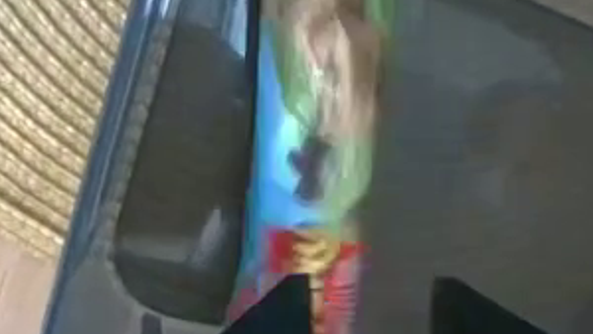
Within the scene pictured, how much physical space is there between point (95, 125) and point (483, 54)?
11.4 centimetres

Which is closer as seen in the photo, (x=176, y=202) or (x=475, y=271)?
(x=176, y=202)

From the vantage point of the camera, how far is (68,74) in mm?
166

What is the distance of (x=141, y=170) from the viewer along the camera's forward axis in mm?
173

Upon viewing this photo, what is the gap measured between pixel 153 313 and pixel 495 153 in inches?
4.54

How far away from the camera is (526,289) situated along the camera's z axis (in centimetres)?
21.5

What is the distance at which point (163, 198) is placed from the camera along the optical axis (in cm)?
17.6

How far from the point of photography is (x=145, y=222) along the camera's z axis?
0.176m

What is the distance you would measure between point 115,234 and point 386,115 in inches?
3.31

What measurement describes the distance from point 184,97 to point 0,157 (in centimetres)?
4.9

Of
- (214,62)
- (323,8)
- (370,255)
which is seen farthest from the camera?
(370,255)

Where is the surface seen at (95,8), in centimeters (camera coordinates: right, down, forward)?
(-5.1, -4.0, 16.6)

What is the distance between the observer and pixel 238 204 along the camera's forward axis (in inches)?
7.16

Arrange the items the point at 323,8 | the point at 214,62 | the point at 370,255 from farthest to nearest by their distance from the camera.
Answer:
1. the point at 370,255
2. the point at 214,62
3. the point at 323,8

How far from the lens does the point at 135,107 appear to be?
17.0 cm

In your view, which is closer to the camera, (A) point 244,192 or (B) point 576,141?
(A) point 244,192

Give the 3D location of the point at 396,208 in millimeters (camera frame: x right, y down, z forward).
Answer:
(31, 13, 196)

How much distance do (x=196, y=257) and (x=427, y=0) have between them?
0.099 m

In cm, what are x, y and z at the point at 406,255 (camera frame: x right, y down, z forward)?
(3.5, 2.8, 20.0)

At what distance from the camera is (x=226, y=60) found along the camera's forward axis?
17.5 cm

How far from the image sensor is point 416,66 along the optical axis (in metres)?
0.189

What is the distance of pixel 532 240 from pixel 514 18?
73mm

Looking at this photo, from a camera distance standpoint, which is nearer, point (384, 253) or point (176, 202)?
point (176, 202)
